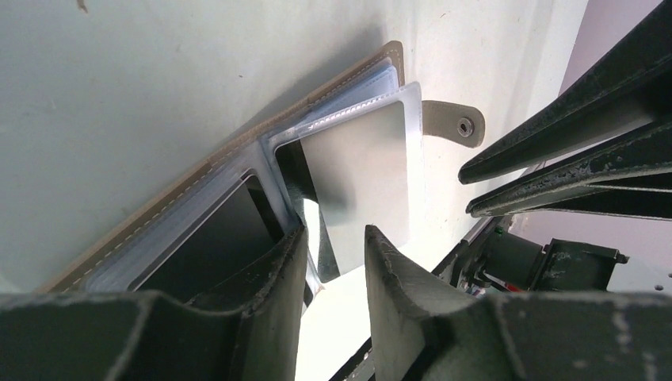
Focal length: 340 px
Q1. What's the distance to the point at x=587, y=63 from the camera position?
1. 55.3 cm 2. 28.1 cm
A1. 1

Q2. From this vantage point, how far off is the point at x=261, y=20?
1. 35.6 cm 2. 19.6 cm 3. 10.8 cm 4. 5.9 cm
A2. 3

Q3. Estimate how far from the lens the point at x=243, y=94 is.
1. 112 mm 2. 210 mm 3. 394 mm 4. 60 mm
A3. 1

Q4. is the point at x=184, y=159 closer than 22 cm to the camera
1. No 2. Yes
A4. 2

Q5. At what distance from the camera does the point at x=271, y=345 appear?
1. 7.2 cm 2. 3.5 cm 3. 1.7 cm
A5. 1

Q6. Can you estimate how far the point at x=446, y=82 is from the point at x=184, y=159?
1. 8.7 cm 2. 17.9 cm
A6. 2

